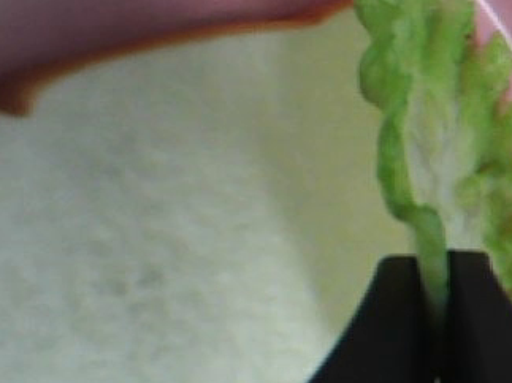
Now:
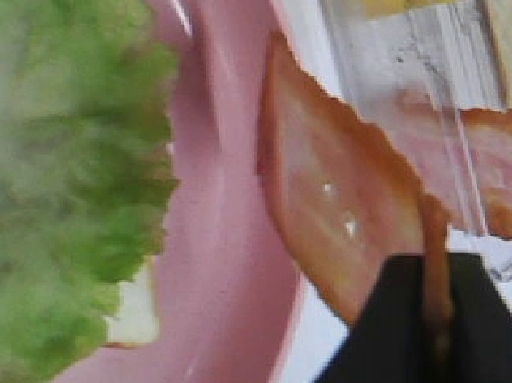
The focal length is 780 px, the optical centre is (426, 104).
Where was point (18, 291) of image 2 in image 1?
hidden
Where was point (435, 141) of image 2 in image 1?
out of view
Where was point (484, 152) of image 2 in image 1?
out of view
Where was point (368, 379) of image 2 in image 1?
on the gripper
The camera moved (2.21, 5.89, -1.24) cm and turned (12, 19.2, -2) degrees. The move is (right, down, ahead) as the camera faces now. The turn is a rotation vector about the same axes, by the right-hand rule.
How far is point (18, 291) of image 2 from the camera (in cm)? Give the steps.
Match in image 1: hidden, so can't triangulate
Depth by eye ≈ 16.8 cm
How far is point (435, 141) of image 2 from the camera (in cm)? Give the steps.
Match in image 1: out of view, so can't triangulate
Depth by eye ≈ 26.9 cm
